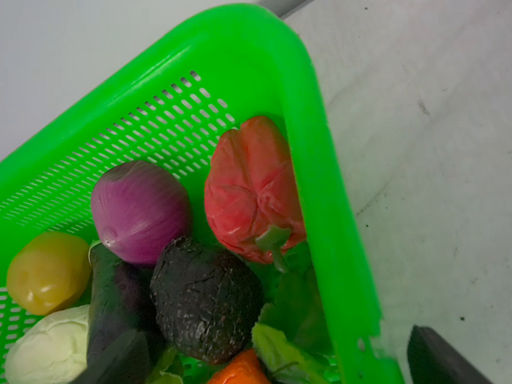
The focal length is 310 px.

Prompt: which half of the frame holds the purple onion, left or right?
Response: Left

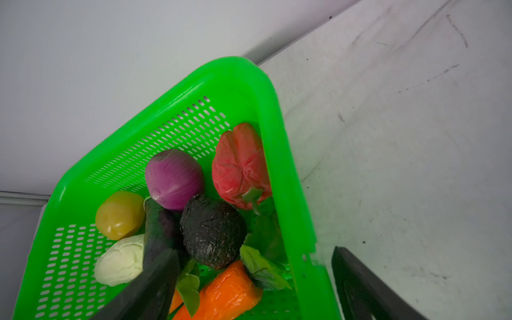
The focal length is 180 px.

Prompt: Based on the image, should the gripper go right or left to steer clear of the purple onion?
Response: Right

